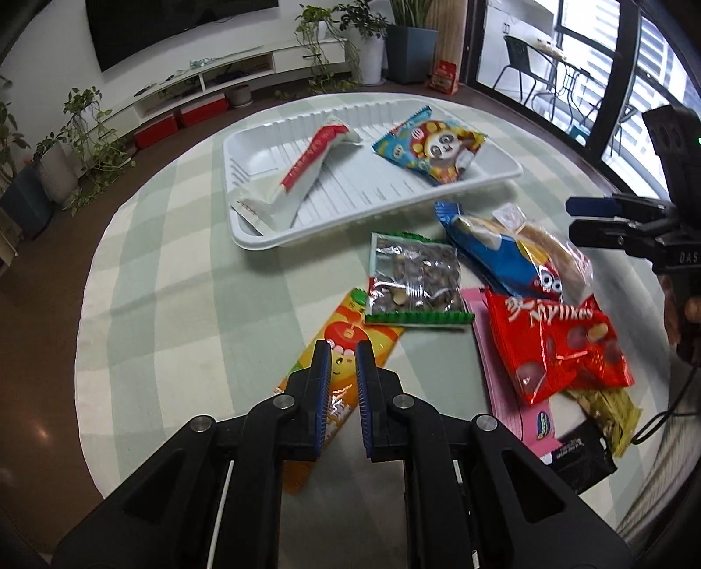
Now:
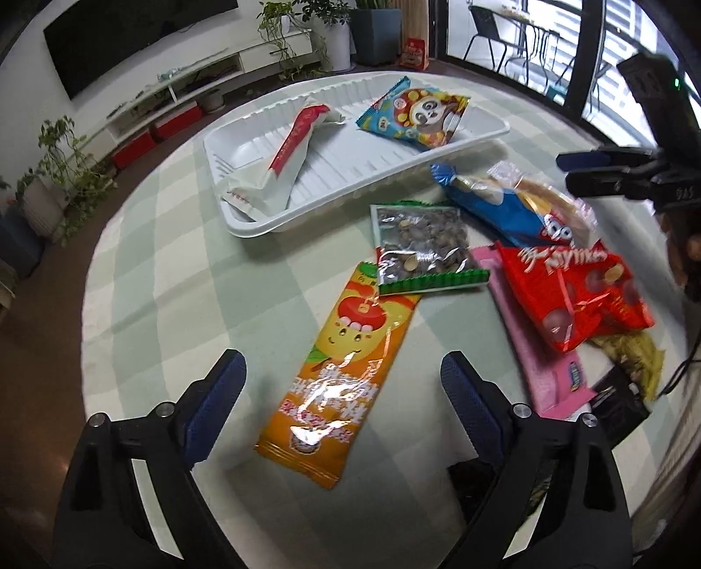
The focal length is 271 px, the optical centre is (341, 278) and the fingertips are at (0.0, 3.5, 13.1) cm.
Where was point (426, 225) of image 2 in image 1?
[421, 261]
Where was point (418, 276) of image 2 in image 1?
[404, 310]
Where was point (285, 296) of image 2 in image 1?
[278, 309]
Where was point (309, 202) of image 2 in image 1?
[315, 224]
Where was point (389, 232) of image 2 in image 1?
[385, 263]
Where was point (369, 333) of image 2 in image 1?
[350, 357]
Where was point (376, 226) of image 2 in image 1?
[373, 255]
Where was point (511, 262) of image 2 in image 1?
[497, 309]
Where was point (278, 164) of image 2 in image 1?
[289, 181]
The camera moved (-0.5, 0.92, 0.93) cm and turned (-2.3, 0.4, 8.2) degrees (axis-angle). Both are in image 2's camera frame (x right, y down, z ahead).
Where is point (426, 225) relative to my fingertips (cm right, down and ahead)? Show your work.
Same point in image 1: (421, 261)
Lens distortion: too large to triangulate
Estimated depth ≈ 17.5 cm
Right of the camera ≈ 5.8 cm
Down from the camera ≈ -3.6 cm
Offset = (right, down, depth) - fingertips = (5.8, -3.6, 17.5) - (0.0, 3.5, 13.1) = (5.8, -7.1, 4.4) cm
Between the fingers? no
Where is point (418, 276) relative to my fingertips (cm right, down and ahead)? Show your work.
Same point in image 1: (404, 310)
Lens distortion: too large to triangulate
Estimated depth ≈ 15.7 cm
Right of the camera = (x - centre x) · depth / focal length = (418 - 341) · 15.7 / 271 = 4.5 cm
Down from the camera = (y - centre y) · depth / focal length = (276 - 278) · 15.7 / 271 = -0.1 cm
Offset = (right, down, depth) - fingertips = (4.5, -0.1, 15.7) - (0.0, 3.5, 13.1) = (4.5, -3.6, 2.6) cm
Between the fingers? no
